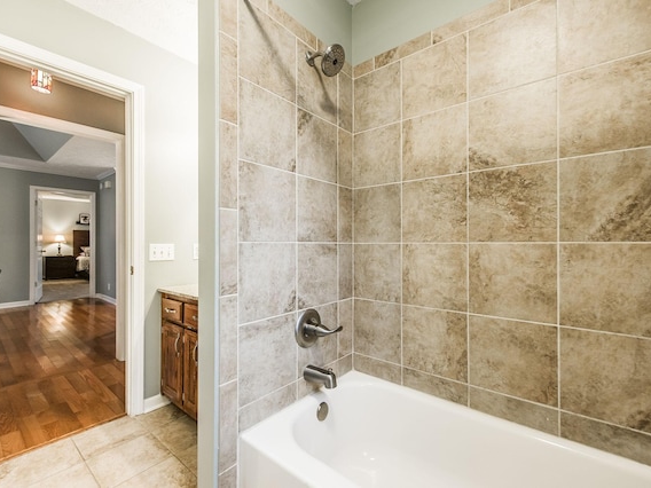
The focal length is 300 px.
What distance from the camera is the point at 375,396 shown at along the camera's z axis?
149 centimetres

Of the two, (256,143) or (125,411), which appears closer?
(256,143)

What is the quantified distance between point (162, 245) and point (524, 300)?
2255 millimetres

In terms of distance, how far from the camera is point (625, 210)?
0.98 m

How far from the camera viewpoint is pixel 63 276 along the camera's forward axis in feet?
26.9

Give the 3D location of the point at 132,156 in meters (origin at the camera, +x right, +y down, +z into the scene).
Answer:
(-1.32, -0.60, 2.05)

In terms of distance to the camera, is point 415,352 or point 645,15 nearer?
point 645,15

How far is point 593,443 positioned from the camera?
3.41 feet

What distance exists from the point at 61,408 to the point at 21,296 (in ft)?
15.0

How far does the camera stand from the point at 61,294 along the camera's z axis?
6247 mm

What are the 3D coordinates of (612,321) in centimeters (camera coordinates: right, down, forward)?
(96, 26, 100)

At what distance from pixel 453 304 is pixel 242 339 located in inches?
35.4

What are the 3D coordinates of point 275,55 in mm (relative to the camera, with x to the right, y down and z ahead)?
(-208, -784, 1246)

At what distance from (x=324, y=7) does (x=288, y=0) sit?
0.87 feet

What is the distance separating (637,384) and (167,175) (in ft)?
8.89

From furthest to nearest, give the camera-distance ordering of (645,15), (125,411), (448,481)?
(125,411) > (448,481) > (645,15)

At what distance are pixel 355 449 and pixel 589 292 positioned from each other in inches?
46.2

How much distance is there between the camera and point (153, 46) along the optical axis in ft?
7.04

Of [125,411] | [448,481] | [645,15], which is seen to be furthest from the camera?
[125,411]

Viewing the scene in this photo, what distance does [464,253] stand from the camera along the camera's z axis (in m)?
1.29

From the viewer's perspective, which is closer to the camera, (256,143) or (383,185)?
(256,143)

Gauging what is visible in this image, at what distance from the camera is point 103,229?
588 cm

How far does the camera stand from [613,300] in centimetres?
100
